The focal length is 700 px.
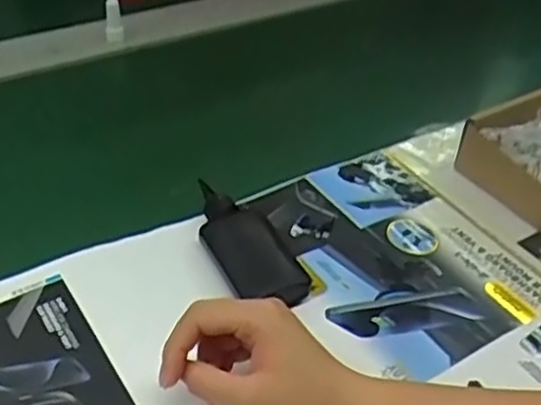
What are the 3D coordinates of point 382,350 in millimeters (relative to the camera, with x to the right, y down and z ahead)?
(78, 104, 492)

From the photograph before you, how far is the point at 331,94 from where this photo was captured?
989 mm

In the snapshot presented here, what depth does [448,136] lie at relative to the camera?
667 millimetres

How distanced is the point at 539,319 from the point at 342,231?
0.165 meters

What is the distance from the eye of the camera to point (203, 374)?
39.5 centimetres

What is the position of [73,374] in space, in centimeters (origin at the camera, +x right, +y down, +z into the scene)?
(-12.8, 11.2, 45.3)

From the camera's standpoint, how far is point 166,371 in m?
0.403

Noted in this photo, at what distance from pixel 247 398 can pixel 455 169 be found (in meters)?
0.342

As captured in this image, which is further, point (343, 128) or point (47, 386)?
point (343, 128)

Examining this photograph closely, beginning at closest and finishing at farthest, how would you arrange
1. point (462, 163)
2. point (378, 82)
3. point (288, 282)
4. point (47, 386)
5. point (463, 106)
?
point (47, 386) → point (288, 282) → point (462, 163) → point (378, 82) → point (463, 106)

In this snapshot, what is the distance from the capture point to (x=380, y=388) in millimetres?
412

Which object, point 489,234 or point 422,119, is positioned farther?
point 422,119

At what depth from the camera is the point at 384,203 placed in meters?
0.615

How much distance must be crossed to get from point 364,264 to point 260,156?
0.622 meters

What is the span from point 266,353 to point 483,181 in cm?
33.3

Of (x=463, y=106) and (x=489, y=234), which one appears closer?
(x=489, y=234)

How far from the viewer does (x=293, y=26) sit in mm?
842

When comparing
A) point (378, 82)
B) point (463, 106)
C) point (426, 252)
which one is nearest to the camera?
point (426, 252)

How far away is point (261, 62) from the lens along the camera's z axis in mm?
925

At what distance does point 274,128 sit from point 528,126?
511mm

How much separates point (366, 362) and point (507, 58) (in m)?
0.510

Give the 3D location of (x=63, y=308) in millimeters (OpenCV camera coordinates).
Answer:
(-145, 75, 489)

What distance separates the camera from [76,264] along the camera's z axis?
0.517 meters
